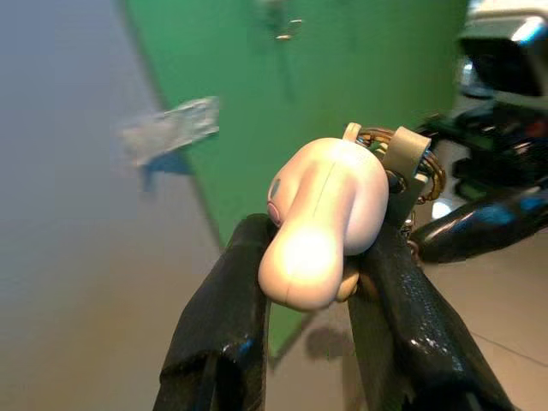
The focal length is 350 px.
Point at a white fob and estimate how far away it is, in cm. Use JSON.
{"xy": [324, 219], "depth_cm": 6.8}
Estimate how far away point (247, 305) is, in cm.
6.6
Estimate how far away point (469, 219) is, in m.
0.145
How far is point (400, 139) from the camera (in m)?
0.085
